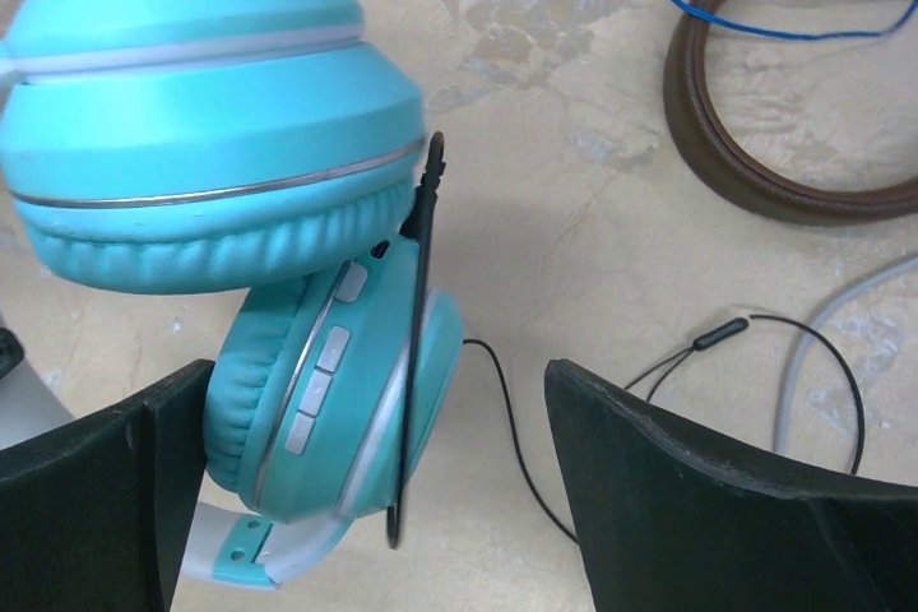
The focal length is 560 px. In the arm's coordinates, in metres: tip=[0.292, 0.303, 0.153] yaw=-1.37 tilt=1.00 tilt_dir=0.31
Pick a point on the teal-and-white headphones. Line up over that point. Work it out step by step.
Teal-and-white headphones: at (203, 128)
Going straight down, the gripper lands at: (381, 371)
Offset right in the image ≈ -0.017 m
Offset up in the image ≈ 0.039 m
Image right, in the arm's axes = (cos(yaw), sin(yaw)) = (cos(-1.37), sin(-1.37)) = (0.199, -0.980)
Image up, in the arm's axes = (-sin(yaw), cos(yaw)) = (0.980, 0.199)
Move = offset right · image right + offset up · image up = -0.017 · (0.199, -0.980) + 0.039 · (0.980, 0.199) = (0.035, 0.024) m
New position = tip + move = (0.292, 0.303) + (0.035, 0.024) = (0.327, 0.327) m
Distance to move = √(0.035² + 0.024²) = 0.042 m
Lined up to begin with (within 0.02 m)? 0.042 ≥ 0.02, so no
